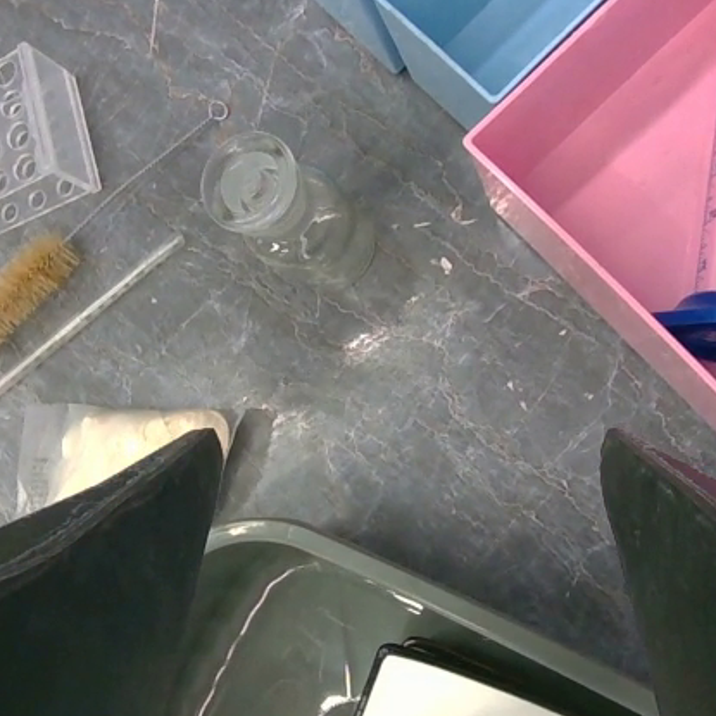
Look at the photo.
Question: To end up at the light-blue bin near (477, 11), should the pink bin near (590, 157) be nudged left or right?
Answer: left

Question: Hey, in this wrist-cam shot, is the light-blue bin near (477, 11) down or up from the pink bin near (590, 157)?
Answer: up

